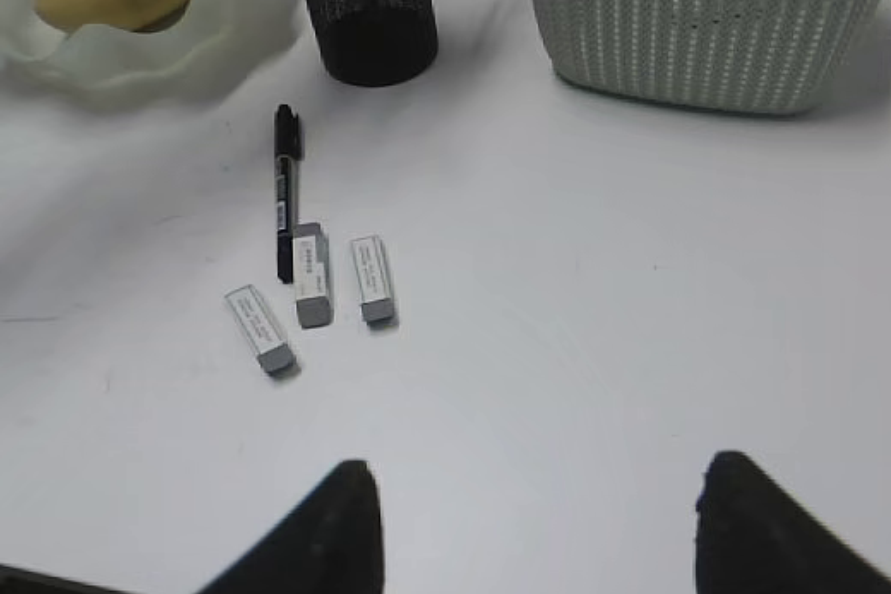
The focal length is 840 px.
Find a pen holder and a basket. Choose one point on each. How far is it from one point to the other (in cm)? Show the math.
Pen holder: pixel (370, 16), depth ~ 49.5 cm
Basket: pixel (706, 38), depth ~ 45.9 cm
Offset in the image plane ~ 19.2 cm
Depth offset = 49.5 - 45.9 = 3.6 cm
Straight-line distance = sqrt(offset in the image plane**2 + depth offset**2) = sqrt(19.2**2 + 3.6**2) = 19.5 cm
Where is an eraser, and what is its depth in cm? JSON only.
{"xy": [249, 307], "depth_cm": 41.7}
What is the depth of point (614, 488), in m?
0.36
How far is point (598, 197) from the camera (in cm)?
46.7
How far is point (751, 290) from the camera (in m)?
0.43
